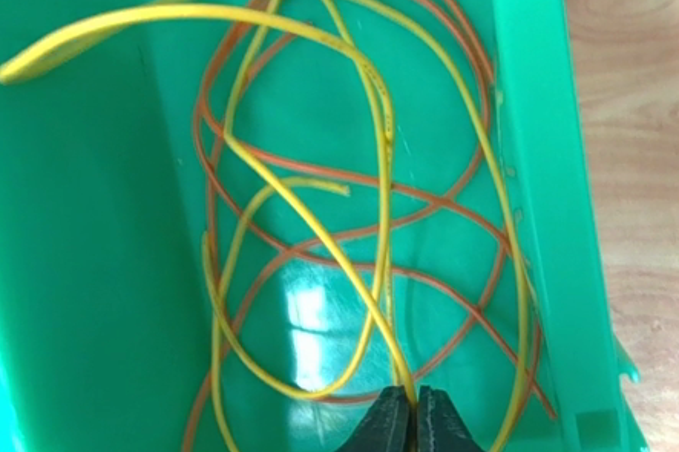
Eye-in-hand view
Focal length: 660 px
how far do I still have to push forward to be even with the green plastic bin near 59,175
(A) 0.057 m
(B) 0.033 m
B
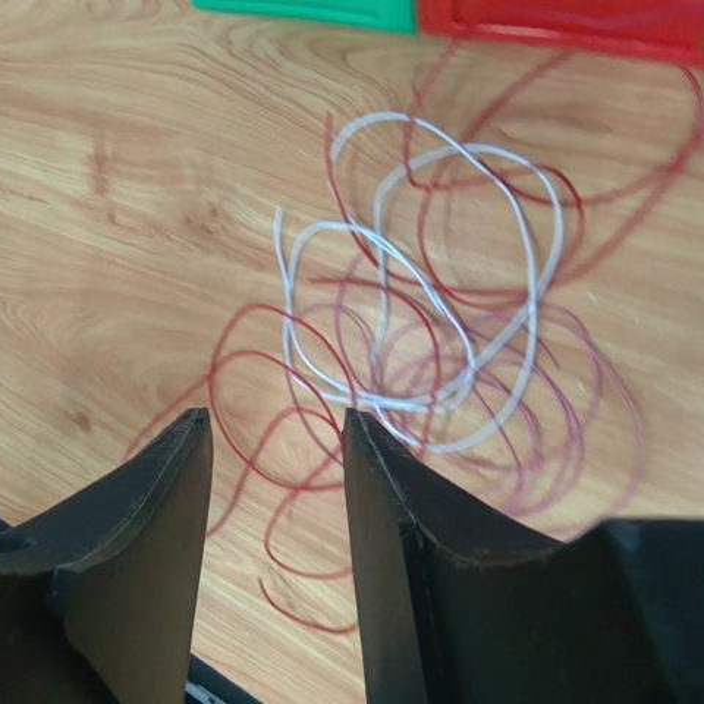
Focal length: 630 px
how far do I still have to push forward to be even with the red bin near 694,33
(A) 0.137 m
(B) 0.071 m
A
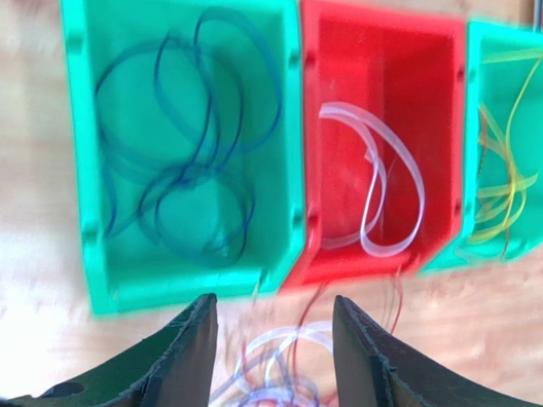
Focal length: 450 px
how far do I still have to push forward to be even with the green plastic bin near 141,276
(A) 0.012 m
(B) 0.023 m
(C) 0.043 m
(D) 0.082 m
D
